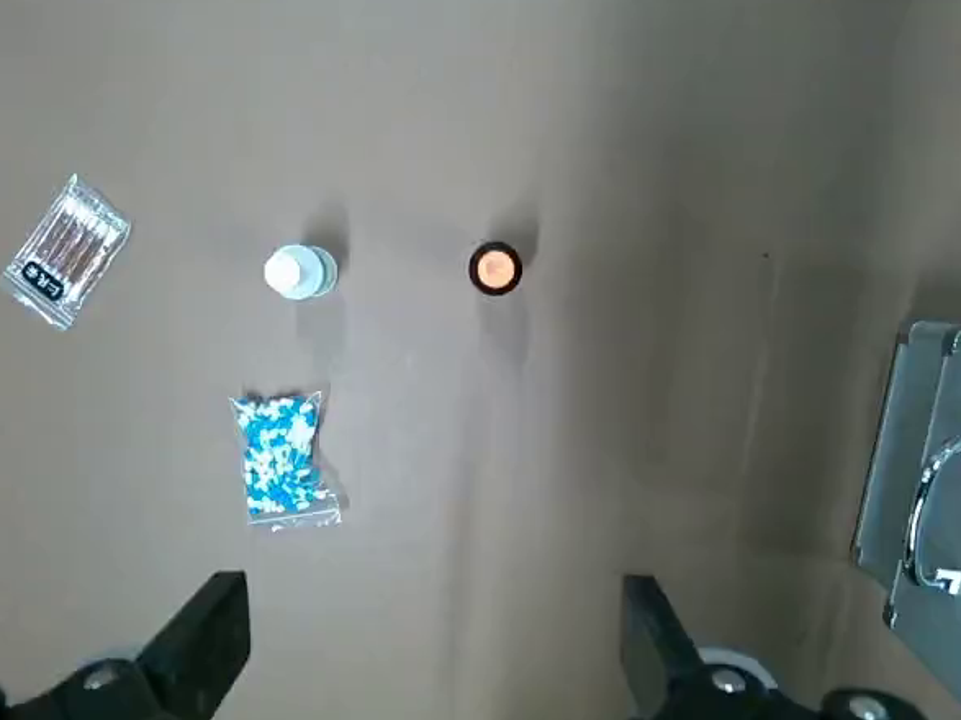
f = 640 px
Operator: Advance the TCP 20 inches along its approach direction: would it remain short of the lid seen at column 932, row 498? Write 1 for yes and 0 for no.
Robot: 0
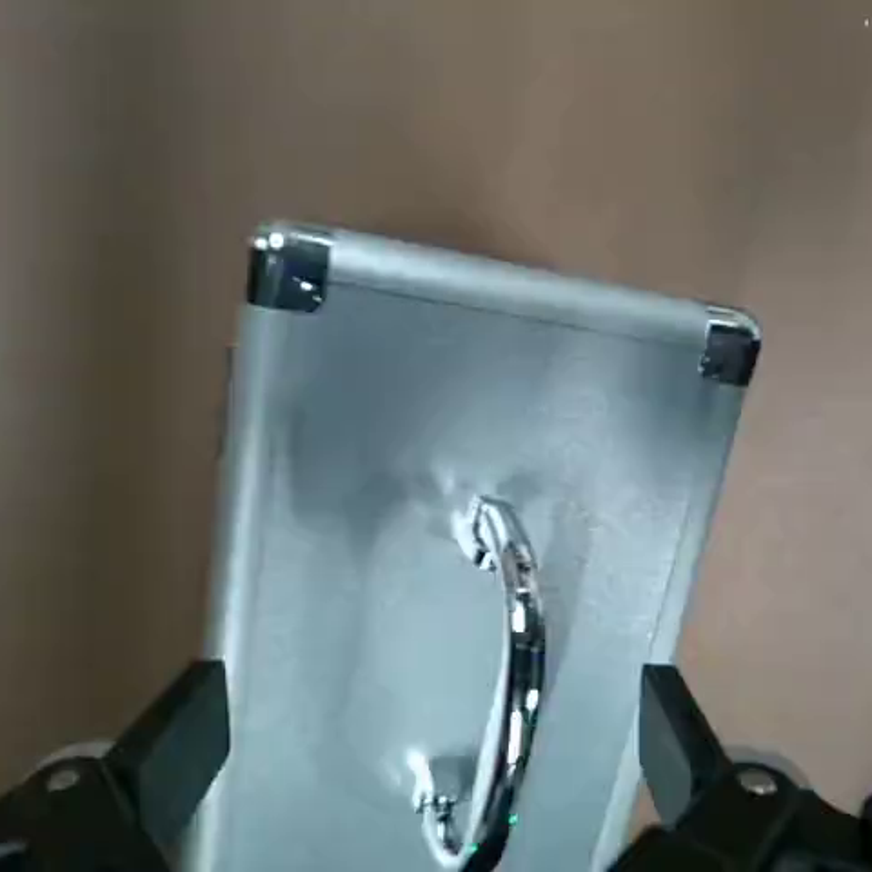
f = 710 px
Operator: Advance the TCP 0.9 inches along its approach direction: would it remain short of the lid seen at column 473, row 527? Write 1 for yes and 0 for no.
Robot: 1
